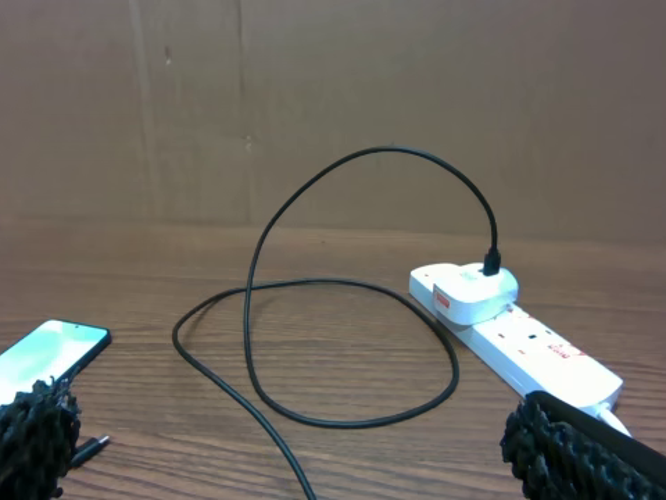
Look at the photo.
Estimate the camera's range to the spot at (559, 97). In cm, please. Answer: 54.3 cm.
camera to the spot at (74, 332) distance pls
In cm, please. Answer: 39.5 cm.
Taking 33 cm as the threshold, is the spot at (473, 38) beyond it from the camera? Return a boolean. Answer: True
What's the spatial distance between the spot at (559, 97) and the spot at (369, 317)? In cm, please. Answer: 35.0 cm.
i need the depth for the spot at (369, 317)
In cm, please. Answer: 44.3 cm.
How far away does the spot at (379, 320) sit from the point where this was shot? In cm, please. Answer: 43.8 cm.
how about the spot at (508, 38), is it farther than 35 cm from the camera
Return a boolean. Answer: True
